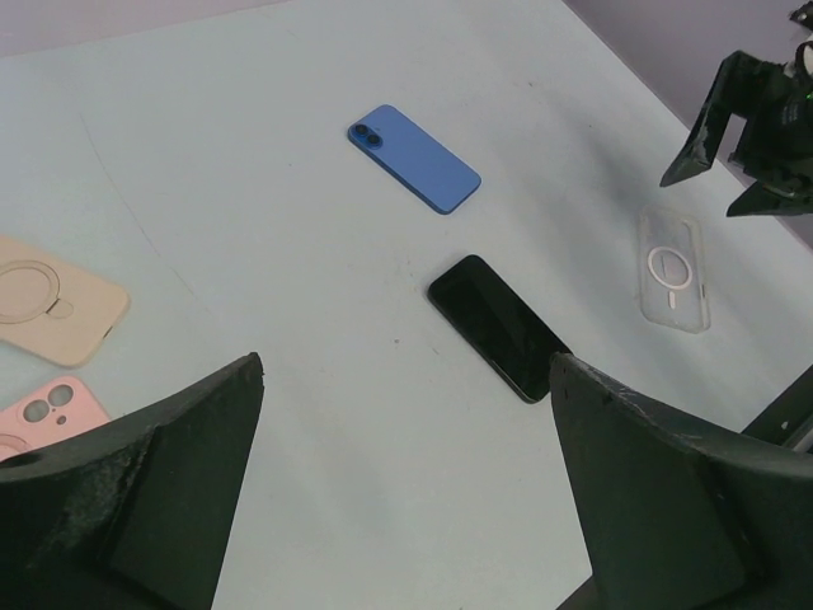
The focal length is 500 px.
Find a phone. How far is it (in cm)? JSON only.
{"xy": [419, 162], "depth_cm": 53.6}
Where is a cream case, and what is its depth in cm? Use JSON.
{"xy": [60, 310], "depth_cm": 39.1}
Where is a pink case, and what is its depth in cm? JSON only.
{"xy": [64, 409], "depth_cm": 35.9}
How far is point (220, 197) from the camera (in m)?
0.473
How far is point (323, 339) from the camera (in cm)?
43.3
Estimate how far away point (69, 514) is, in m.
0.066
